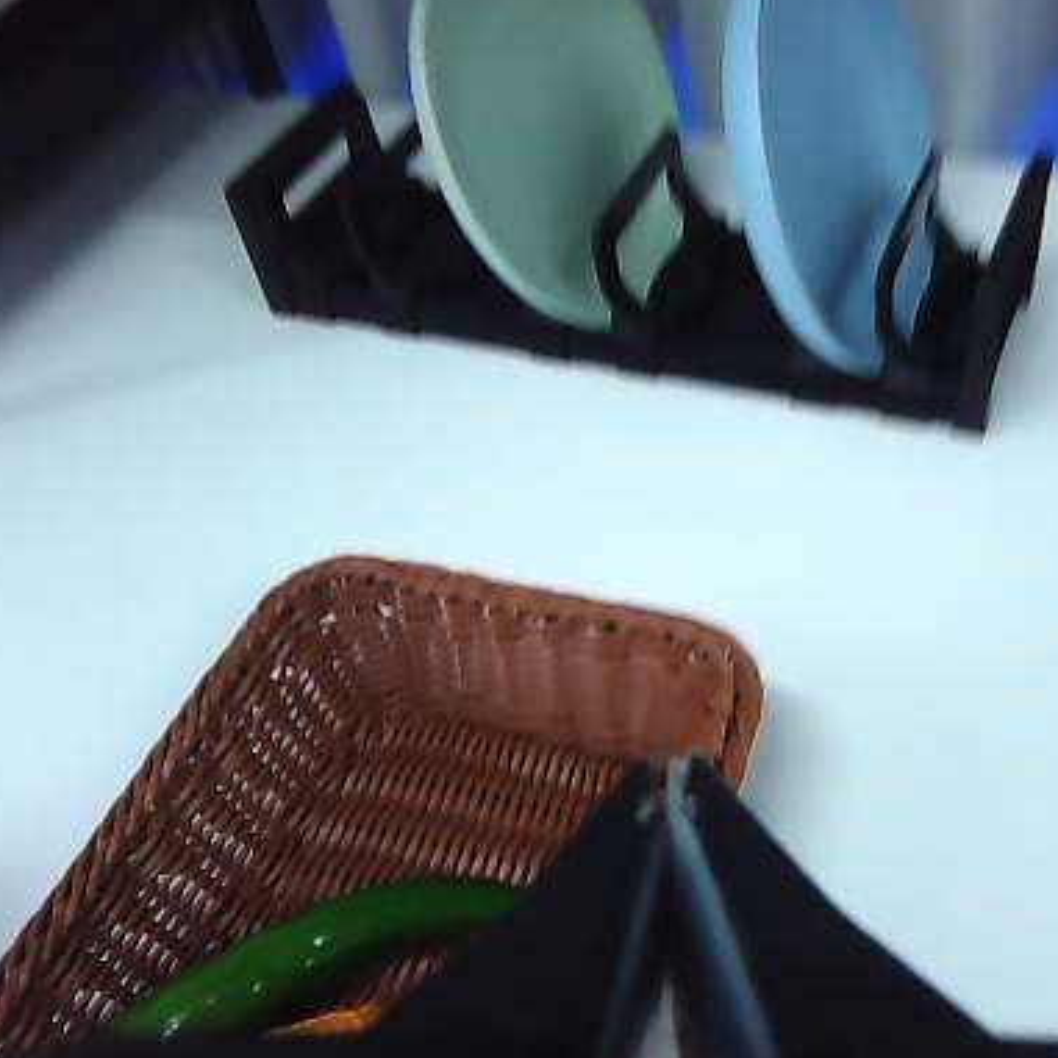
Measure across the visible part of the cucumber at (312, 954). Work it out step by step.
Real size ≈ 2.9 cm
Edges: (296, 917), (334, 1001)
Size in pixels = √((334 − 296)² + (1001 − 917)²) = 92 px
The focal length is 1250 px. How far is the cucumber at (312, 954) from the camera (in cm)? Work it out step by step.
Depth = focal length × real size / size in pixels = 1250 × 2.9 / 92 = 39.4 cm
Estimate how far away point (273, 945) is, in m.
0.390
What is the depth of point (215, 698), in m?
0.436
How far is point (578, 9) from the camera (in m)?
0.641
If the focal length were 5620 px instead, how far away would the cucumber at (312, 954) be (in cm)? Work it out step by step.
Depth = focal length × real size / size in pixels = 5620 × 2.9 / 92 = 177.2 cm
